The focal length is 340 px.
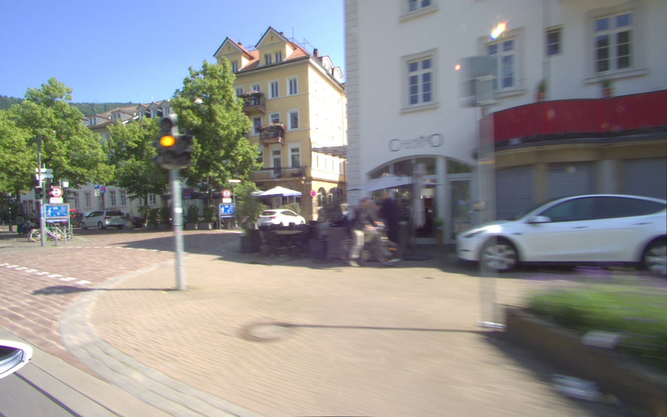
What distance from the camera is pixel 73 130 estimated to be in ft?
75.9

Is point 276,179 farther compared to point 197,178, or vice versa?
point 276,179

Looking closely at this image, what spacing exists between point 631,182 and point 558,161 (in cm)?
191

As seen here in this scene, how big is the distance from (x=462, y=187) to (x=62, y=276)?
42.5ft

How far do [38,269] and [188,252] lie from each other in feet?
13.9

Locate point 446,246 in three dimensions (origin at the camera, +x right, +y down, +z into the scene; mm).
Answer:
(4096, 1100, 12402)

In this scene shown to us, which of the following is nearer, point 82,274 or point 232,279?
point 232,279

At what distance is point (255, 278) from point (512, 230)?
5777 mm

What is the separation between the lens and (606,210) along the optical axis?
688 centimetres

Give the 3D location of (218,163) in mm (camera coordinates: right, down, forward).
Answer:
(-8137, -3460, 24007)

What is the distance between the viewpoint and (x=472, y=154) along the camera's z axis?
11.8m

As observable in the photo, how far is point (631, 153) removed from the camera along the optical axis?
8487 millimetres

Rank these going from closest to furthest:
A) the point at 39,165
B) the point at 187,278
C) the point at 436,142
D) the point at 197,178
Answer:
1. the point at 187,278
2. the point at 436,142
3. the point at 39,165
4. the point at 197,178

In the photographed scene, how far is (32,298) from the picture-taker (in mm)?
6059

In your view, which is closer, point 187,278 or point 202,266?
point 187,278

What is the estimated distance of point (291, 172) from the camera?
32.5 m

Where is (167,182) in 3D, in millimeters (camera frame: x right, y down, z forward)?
(-13879, -2596, 28372)

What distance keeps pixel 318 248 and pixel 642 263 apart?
7.52 meters

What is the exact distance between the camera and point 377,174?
49.5 ft

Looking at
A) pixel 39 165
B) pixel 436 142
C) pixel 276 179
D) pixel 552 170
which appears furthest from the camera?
pixel 276 179

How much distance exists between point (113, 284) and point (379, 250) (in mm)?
6024

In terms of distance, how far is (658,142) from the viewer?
827cm

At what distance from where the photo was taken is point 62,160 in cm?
2119
